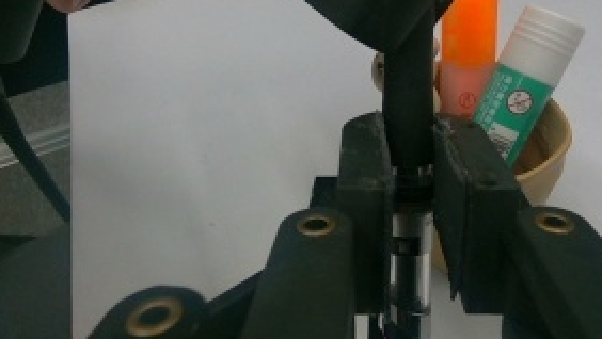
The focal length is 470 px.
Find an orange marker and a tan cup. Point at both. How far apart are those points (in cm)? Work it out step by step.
Orange marker: pixel (470, 15), depth ≈ 19.3 cm
Tan cup: pixel (553, 120), depth ≈ 19.1 cm
Difference in the image plane ≈ 5.5 cm
Depth difference = 19.3 - 19.1 = 0.2 cm
Straight-line distance = √(difference in the image plane² + depth difference²) = √(5.5² + 0.2²) = 5.5 cm
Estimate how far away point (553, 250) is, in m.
0.063
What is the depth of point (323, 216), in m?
0.071
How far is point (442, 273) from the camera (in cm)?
22.3
